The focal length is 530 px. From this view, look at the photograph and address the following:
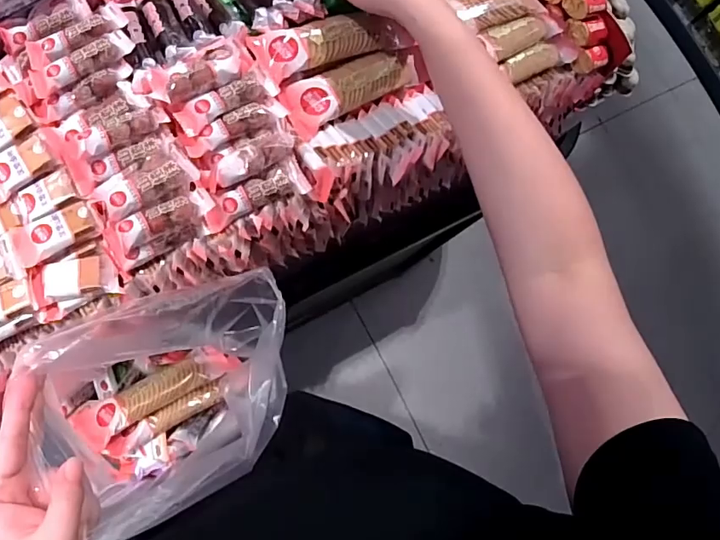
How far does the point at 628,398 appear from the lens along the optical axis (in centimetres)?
24.0

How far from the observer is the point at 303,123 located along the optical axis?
40.6 centimetres

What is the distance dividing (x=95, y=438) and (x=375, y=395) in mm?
1070

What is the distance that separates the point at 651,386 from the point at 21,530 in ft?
1.118

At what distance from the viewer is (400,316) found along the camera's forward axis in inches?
58.20

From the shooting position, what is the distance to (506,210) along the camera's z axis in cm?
35.1

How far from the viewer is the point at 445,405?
1442 mm

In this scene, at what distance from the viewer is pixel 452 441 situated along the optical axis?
1.422m

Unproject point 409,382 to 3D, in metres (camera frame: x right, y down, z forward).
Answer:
(0.145, 0.308, 1.445)

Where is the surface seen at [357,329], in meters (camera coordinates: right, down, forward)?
(-0.008, 0.160, 1.434)

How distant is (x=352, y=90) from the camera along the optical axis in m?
0.411

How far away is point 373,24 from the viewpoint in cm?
40.6

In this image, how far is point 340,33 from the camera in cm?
39.3

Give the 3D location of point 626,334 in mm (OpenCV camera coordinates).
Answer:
(158, 30, 277)
